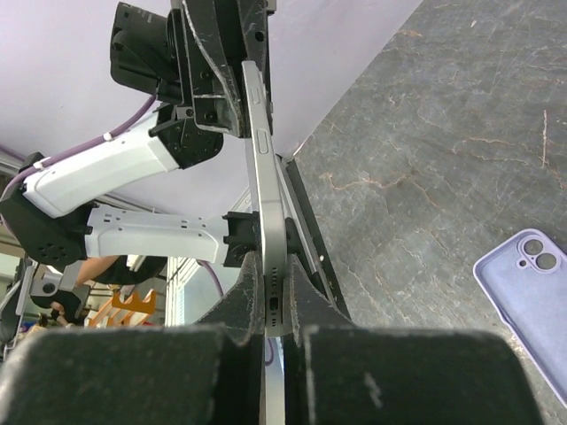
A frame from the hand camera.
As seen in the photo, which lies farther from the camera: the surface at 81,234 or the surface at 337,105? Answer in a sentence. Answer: Of the surface at 81,234 and the surface at 337,105, the one farther from the camera is the surface at 337,105.
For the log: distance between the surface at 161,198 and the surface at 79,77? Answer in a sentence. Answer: The 3D distance between the surface at 161,198 and the surface at 79,77 comes to 32.3 cm.
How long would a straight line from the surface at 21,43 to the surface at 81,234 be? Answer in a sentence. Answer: The surface at 81,234 lies at a distance from the surface at 21,43 of about 38.6 cm.
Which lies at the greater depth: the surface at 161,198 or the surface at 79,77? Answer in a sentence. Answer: Looking at the surface at 161,198 and the surface at 79,77, the one further back is the surface at 161,198.
